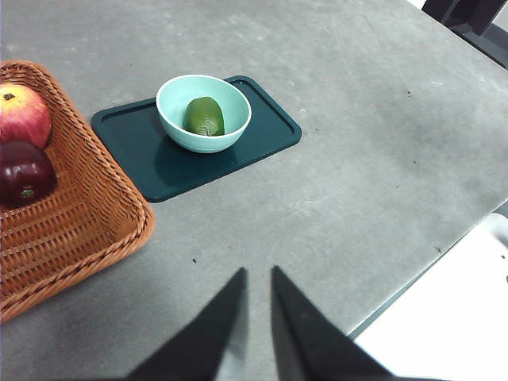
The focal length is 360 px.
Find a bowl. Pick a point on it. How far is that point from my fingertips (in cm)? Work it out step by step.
Where the fingertips would meet: at (262, 277), depth ~ 12.3 cm
Bowl: at (175, 94), depth ~ 47.4 cm
Ahead = object depth - fingertip depth = 47.4 - 12.3 = 35.1 cm
Right of the fingertips ~ -11.1 cm
Down from the fingertips ~ -15.6 cm
Distance = sqrt(ahead**2 + right**2 + down**2) = sqrt(35.1**2 + (-11.1)**2 + (-15.6)**2) = 40.0 cm
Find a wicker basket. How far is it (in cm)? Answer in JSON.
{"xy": [60, 238], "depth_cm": 36.4}
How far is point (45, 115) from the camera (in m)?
0.389
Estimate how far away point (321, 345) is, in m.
0.075
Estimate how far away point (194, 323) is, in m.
0.085
